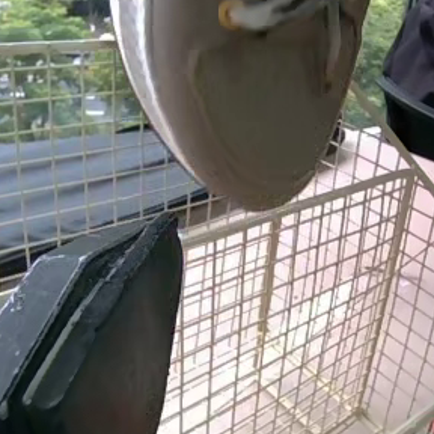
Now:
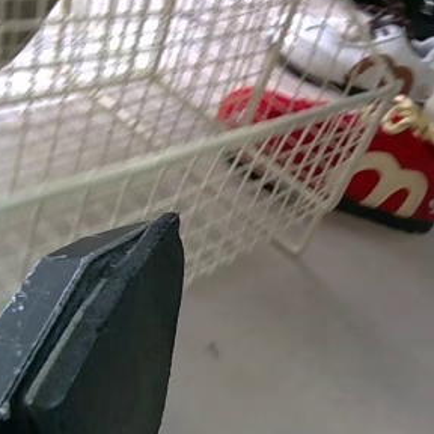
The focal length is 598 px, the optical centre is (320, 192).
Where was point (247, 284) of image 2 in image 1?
out of view
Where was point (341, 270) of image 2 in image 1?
out of view
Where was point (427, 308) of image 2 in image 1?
out of view
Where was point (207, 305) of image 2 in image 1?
out of view
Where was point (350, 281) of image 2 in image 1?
out of view
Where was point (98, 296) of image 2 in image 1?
on the gripper
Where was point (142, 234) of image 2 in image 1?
on the gripper
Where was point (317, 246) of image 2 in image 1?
out of view
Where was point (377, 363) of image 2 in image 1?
out of view
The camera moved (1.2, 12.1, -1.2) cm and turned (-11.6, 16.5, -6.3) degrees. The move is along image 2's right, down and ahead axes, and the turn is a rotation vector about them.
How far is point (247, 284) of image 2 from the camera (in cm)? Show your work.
Same point in image 1: out of view, so can't triangulate
Depth: about 28.8 cm
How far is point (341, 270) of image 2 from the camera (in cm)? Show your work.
Same point in image 1: out of view, so can't triangulate
Depth: about 32.5 cm
